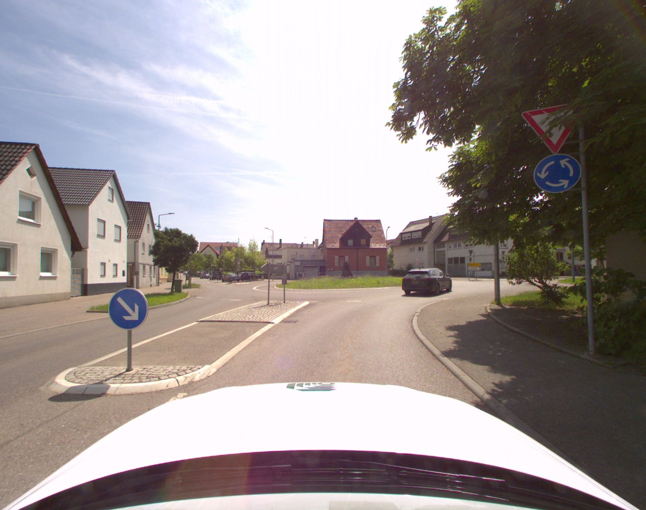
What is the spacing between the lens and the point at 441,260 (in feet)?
177

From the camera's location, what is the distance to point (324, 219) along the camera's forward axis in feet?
165

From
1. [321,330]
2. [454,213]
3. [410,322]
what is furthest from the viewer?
[454,213]

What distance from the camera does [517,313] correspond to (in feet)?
26.6

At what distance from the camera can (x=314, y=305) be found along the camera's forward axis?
498 inches

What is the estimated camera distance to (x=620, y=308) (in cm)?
459

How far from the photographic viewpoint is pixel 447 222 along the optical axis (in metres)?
9.04

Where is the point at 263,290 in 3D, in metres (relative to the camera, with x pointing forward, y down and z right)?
(23.50, 2.84, -4.81)

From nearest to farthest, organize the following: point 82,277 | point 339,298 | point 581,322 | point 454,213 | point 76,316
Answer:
point 581,322 → point 454,213 → point 76,316 → point 339,298 → point 82,277

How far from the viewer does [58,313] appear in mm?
10505

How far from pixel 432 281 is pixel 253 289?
14.3m

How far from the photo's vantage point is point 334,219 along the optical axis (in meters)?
50.5

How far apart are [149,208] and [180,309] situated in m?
23.9

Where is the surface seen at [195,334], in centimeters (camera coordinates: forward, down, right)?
(685, 189, -306)

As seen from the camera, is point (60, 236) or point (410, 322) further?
point (60, 236)

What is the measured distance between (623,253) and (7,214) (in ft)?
71.3

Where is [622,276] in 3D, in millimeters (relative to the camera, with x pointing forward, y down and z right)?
(4611, 326, 4381)

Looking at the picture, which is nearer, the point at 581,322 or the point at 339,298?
the point at 581,322

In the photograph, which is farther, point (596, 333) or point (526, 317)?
point (526, 317)

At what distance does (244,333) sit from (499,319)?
20.1 feet

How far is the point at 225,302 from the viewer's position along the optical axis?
14.6m

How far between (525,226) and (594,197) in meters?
1.69

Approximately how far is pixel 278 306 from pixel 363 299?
4771 millimetres
